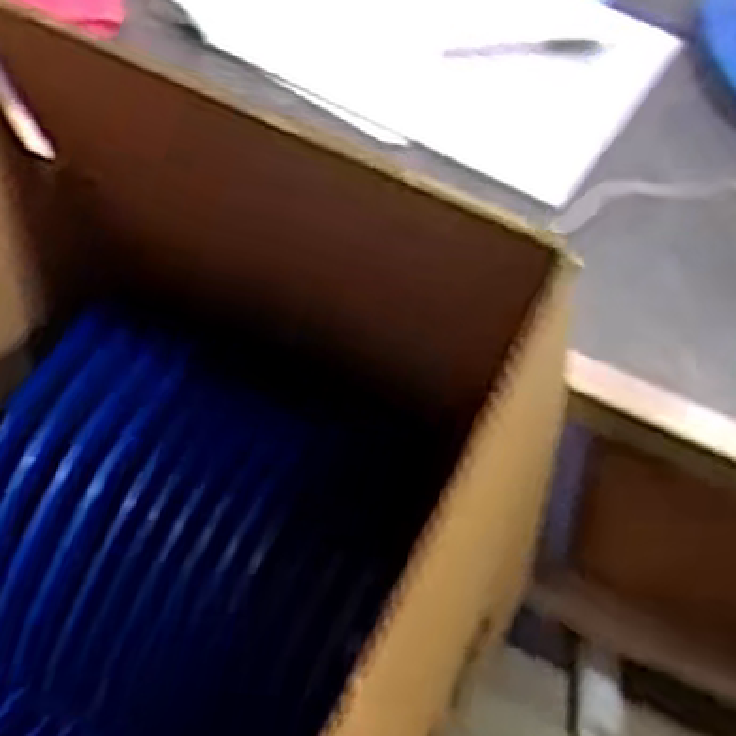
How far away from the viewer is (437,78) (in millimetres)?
998

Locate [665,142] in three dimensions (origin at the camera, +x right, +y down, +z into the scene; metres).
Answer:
(0.207, -0.157, 0.963)

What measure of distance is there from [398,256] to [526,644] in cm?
54.4

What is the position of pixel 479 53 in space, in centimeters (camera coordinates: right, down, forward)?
(8.0, -22.8, 100.9)

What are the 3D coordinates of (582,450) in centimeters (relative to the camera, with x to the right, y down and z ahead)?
(15.4, 6.0, 101.4)

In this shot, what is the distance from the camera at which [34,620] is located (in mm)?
883

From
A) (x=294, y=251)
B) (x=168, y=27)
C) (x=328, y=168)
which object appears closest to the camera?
(x=328, y=168)

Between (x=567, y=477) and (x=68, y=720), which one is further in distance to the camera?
(x=567, y=477)

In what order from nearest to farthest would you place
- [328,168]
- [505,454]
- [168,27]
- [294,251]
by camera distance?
1. [505,454]
2. [328,168]
3. [294,251]
4. [168,27]

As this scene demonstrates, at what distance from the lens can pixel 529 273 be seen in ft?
2.18

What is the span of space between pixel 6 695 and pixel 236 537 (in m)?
0.16

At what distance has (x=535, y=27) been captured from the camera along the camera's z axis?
40.07 inches

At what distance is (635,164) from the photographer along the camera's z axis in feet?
3.11

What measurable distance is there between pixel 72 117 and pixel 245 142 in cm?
15.7

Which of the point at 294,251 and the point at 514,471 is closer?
the point at 514,471

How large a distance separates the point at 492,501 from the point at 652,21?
51.4 cm

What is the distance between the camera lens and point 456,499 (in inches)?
24.54

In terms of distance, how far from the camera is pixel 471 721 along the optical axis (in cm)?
115.2

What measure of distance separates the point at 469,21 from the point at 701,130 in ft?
0.63

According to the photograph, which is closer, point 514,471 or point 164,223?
point 514,471

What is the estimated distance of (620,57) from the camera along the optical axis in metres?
1.02

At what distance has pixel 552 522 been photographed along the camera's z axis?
1.07 m

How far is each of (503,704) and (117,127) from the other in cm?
58.4
